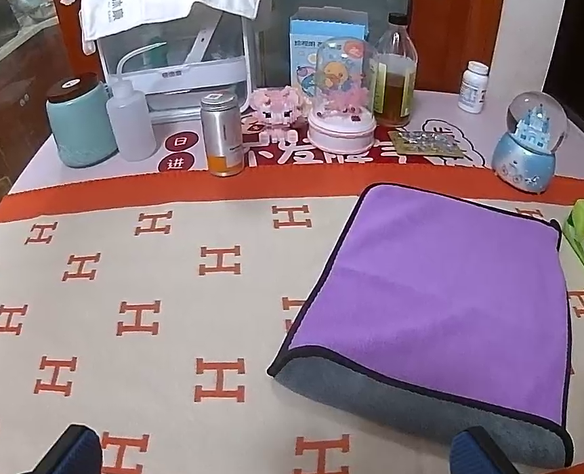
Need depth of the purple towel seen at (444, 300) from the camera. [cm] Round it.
42 centimeters

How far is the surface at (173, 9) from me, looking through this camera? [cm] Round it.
54 centimeters

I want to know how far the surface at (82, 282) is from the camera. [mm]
447 millimeters

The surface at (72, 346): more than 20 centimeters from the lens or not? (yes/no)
Yes

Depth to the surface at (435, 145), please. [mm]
647 millimeters

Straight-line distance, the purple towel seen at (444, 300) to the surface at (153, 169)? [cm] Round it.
45 centimeters

